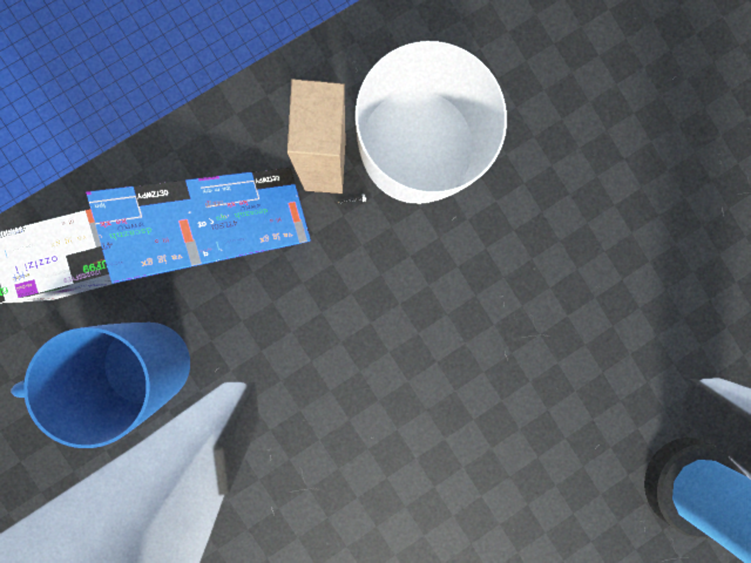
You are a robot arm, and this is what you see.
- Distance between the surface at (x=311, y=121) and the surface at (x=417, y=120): 15.3 centimeters
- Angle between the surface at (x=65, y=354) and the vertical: 2°
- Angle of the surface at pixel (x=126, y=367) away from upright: 90°
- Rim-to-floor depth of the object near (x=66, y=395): 8.5 centimeters
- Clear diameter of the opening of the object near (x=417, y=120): 11.7 centimeters
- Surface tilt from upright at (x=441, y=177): 90°
